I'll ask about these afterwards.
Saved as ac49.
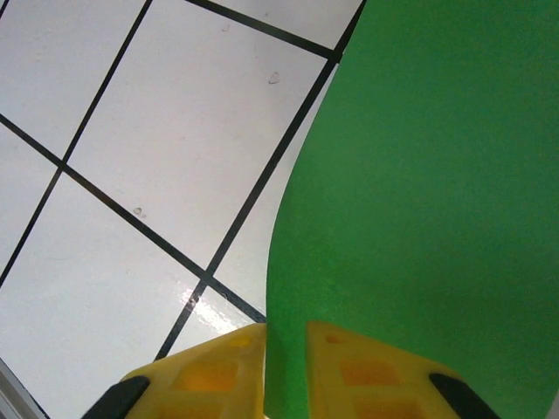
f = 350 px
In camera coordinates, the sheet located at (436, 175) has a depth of 107 millimeters.
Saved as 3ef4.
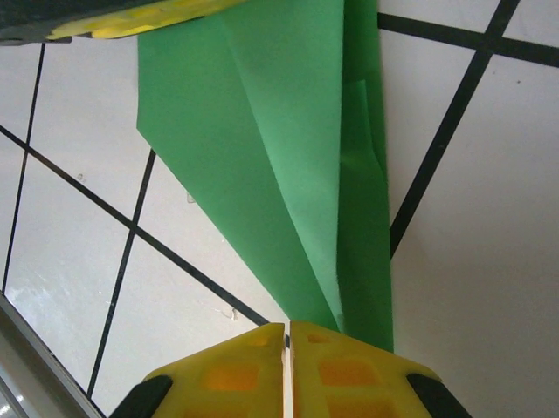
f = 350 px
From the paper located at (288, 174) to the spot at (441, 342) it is 61 millimeters.
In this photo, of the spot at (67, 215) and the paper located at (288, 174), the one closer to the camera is the paper located at (288, 174).
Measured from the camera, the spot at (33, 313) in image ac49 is 169 millimeters away.
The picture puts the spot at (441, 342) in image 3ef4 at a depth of 91 millimeters.
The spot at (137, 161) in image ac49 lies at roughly 157 millimeters from the camera.
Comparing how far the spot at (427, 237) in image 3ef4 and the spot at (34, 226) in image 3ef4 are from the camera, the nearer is the spot at (427, 237) in image 3ef4.
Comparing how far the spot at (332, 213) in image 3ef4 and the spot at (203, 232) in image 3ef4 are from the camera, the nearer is the spot at (332, 213) in image 3ef4.
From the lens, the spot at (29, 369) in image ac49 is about 166 millimeters away.
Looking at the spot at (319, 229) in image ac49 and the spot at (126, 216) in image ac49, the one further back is the spot at (126, 216) in image ac49.
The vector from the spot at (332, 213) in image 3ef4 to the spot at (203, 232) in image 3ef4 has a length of 60 millimeters.
